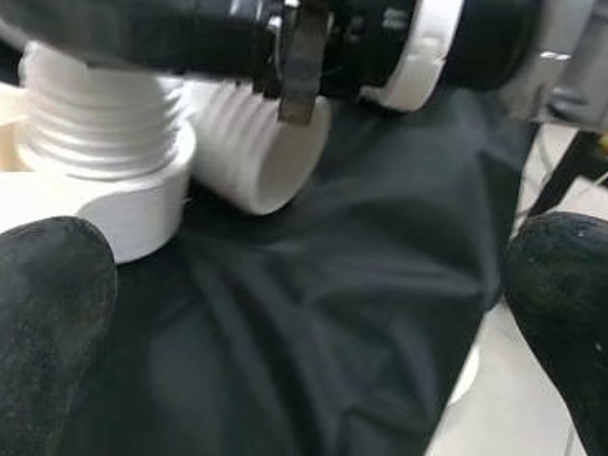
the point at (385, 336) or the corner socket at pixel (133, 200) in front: The corner socket at pixel (133, 200).
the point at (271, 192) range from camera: 9.4 in.
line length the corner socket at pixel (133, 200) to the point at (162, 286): 1.6 in.
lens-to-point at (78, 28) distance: 5.7 in.
